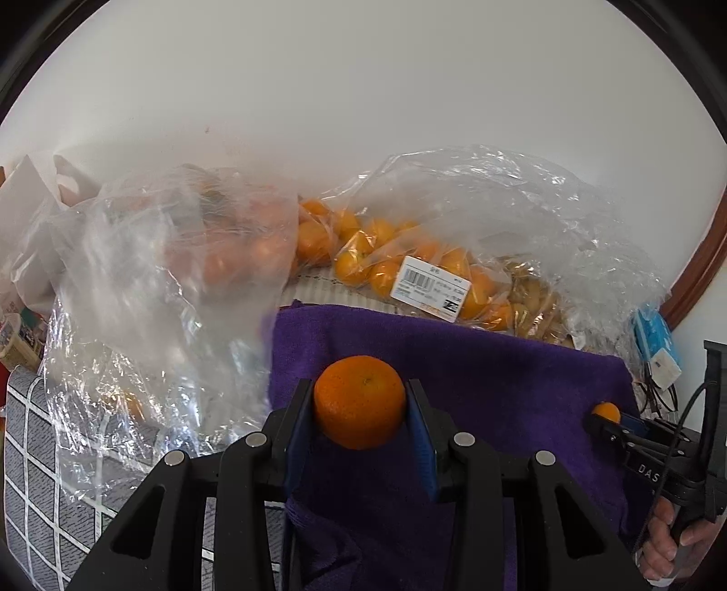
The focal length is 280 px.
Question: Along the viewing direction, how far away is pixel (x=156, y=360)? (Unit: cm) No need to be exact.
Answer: Approximately 13 cm

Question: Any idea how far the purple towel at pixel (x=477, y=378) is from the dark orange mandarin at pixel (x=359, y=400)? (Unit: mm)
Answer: Approximately 124 mm

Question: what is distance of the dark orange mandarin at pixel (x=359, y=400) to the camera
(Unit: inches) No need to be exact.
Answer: Approximately 4 in

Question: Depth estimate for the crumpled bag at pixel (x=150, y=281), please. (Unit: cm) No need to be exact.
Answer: Approximately 13 cm

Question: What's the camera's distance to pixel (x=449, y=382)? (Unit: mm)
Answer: Approximately 182 mm

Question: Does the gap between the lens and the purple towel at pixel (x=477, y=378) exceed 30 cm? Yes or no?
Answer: No

